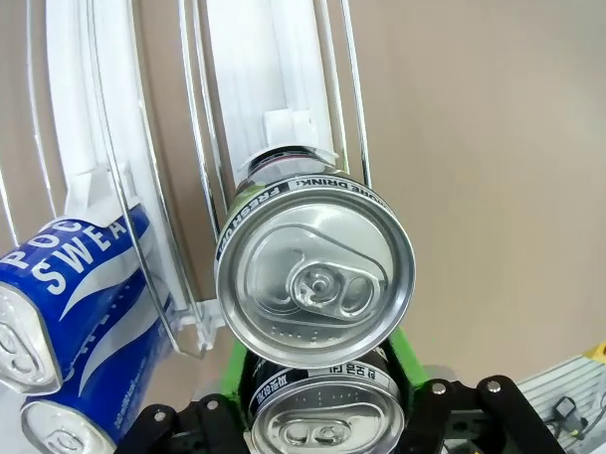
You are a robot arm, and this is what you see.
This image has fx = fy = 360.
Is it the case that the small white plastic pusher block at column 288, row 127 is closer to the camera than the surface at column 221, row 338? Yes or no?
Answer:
Yes
